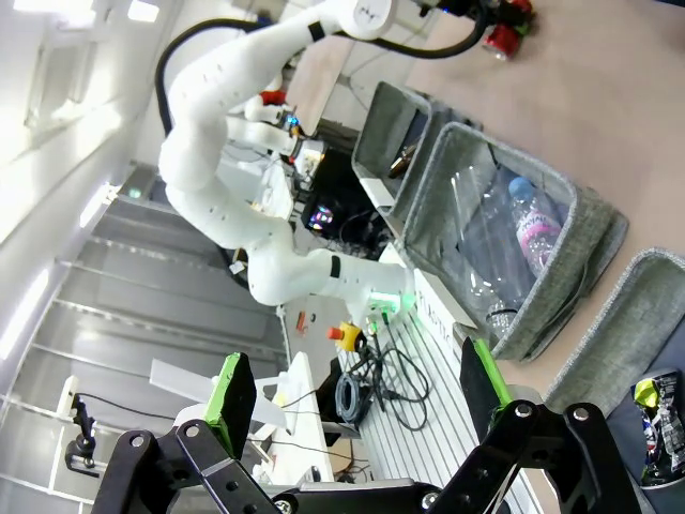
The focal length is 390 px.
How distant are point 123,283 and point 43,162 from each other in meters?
1.585

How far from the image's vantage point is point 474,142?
1.766ft

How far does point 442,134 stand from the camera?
1.741 feet

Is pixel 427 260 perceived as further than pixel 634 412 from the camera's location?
Yes

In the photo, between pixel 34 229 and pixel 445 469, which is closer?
pixel 445 469

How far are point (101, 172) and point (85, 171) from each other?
456 millimetres

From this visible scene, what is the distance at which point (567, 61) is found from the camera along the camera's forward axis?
1.473 feet

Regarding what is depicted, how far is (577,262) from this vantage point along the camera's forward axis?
34.9 centimetres

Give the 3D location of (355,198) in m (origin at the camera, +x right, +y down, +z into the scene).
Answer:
(0.050, -0.406, 2.373)

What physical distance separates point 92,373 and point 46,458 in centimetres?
95.6

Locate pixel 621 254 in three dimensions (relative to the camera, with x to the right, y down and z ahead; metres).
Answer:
(0.297, -0.011, 0.349)

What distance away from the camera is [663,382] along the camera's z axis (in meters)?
0.248

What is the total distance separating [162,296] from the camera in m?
3.847

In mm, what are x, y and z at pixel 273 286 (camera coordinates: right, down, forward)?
(-165, 49, 851)

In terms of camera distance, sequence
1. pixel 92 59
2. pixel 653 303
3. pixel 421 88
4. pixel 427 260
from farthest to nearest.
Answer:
pixel 92 59, pixel 421 88, pixel 427 260, pixel 653 303

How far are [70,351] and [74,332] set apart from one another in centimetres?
21.3

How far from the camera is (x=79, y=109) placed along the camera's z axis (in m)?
2.825

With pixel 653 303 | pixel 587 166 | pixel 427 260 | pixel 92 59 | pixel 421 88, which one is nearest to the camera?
pixel 653 303

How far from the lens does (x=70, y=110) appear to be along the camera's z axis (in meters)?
2.641

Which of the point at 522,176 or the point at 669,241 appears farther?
the point at 522,176

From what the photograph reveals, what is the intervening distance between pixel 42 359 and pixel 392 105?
3428mm

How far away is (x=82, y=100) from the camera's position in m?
2.802

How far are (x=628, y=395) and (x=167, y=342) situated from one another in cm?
386.0
